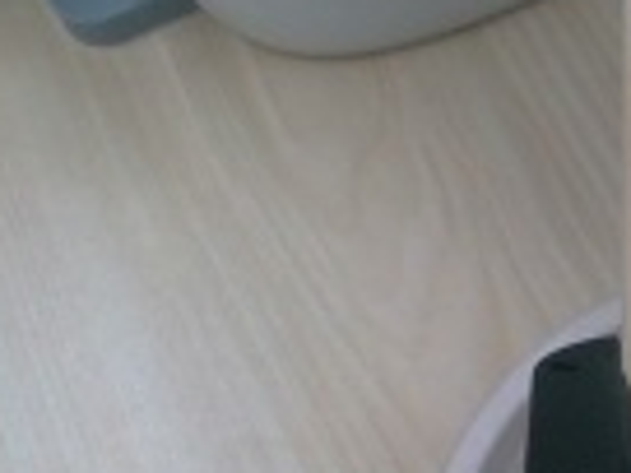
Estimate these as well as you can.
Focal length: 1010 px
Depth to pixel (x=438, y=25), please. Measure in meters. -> 0.280 m
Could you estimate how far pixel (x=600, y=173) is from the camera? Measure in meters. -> 0.258 m
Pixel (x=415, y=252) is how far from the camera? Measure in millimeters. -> 257 mm
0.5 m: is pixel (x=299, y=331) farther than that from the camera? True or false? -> False
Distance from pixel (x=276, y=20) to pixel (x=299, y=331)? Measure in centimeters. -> 8.1 cm
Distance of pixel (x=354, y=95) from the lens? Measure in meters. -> 0.284 m
